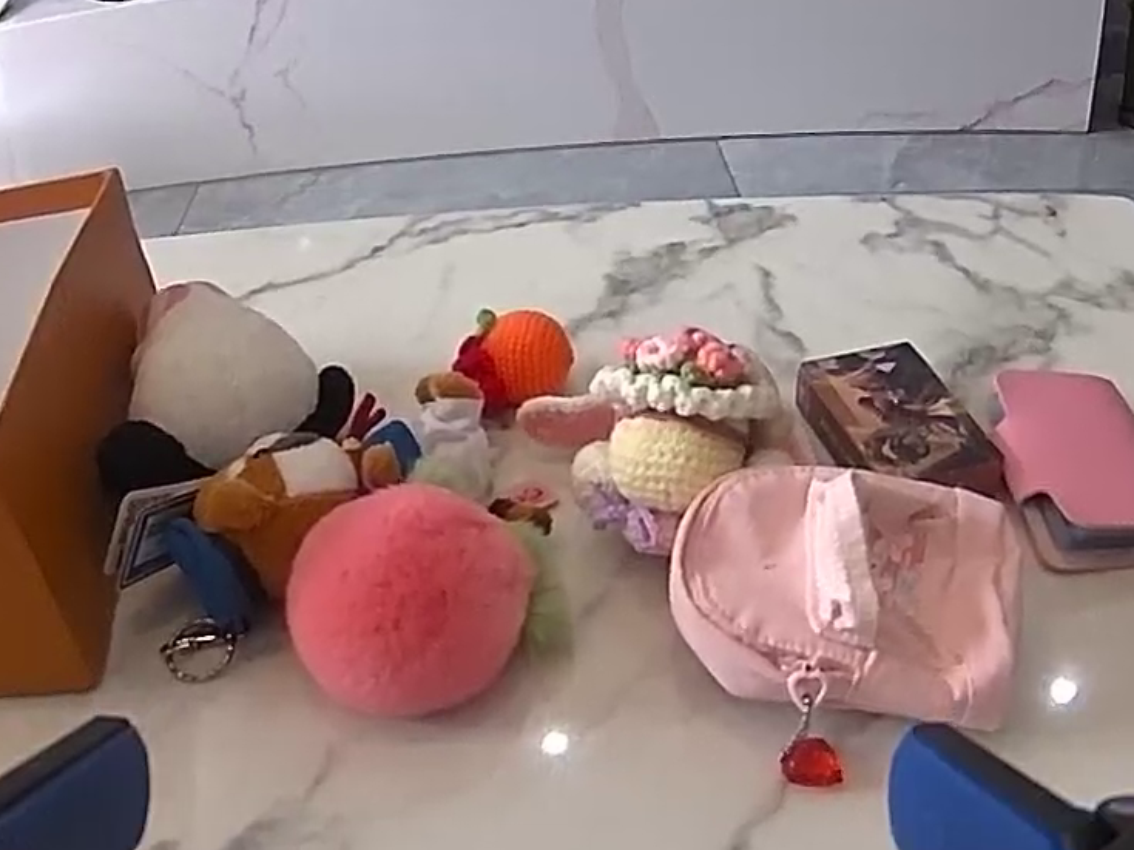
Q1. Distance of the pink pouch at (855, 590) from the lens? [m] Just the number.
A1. 0.348

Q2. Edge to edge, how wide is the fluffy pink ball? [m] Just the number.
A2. 0.078

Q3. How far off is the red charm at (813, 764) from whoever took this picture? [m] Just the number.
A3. 0.358

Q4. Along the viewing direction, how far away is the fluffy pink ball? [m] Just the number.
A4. 0.366

